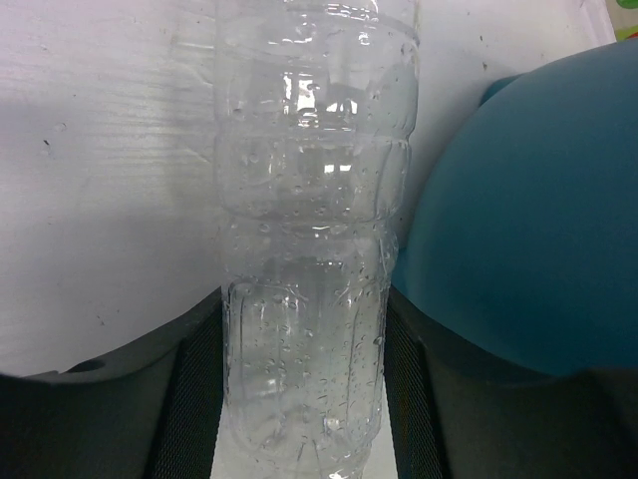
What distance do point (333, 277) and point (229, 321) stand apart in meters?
0.037

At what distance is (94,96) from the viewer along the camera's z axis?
115 mm

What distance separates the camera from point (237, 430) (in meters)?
0.127

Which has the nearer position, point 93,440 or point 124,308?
point 93,440

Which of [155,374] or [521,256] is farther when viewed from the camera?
[521,256]

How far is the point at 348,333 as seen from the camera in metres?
0.122

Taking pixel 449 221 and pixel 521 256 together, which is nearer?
pixel 521 256

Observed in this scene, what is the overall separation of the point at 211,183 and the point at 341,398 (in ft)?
0.284

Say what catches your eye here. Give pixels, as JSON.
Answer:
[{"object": "clear bottle", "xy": [314, 200]}]

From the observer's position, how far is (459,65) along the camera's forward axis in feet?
0.624

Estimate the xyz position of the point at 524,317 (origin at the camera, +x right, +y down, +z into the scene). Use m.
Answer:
(0.060, 0.023, 0.116)

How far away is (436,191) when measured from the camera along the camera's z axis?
0.163 m

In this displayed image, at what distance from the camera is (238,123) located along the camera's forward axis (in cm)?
11.3

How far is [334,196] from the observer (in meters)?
0.113

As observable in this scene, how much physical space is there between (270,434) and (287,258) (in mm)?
59

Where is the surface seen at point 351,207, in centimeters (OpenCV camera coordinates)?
(0.8, -1.1, 11.6)

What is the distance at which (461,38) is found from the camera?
18.7cm

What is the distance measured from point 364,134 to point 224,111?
44mm
